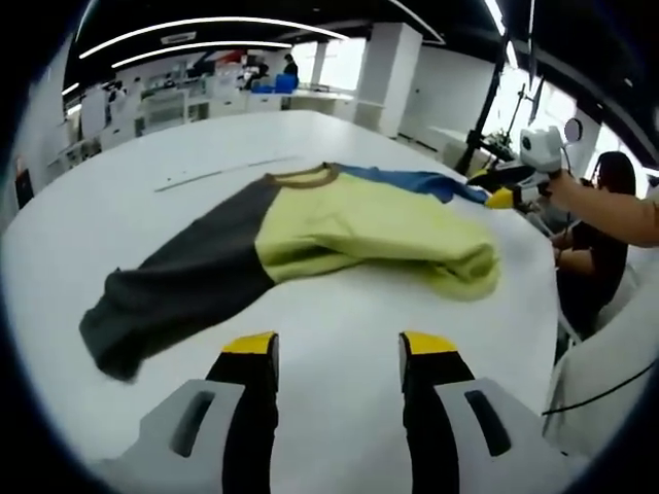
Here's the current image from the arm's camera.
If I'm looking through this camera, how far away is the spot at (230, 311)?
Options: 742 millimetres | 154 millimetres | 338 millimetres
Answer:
154 millimetres
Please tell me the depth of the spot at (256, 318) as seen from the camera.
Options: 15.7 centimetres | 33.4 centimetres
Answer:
15.7 centimetres
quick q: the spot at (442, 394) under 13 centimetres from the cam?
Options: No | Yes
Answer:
Yes
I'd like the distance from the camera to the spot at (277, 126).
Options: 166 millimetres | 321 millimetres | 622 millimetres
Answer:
622 millimetres
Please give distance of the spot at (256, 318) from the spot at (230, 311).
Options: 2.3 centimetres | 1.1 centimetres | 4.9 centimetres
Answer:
2.3 centimetres
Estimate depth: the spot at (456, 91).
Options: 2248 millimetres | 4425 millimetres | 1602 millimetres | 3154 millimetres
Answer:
3154 millimetres
